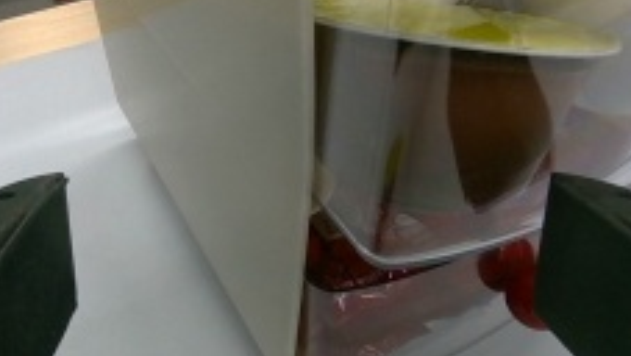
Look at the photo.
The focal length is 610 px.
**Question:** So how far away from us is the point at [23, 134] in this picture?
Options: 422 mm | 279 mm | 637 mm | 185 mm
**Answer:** 279 mm

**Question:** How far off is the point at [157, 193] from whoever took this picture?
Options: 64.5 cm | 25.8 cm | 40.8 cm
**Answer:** 25.8 cm

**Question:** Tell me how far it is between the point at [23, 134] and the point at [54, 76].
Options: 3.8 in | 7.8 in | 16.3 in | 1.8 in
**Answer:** 1.8 in

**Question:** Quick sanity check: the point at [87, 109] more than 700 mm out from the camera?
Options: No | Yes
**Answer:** No

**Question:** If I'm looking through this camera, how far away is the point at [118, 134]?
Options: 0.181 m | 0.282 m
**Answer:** 0.282 m

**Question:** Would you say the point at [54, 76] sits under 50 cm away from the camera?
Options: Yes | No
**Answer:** Yes

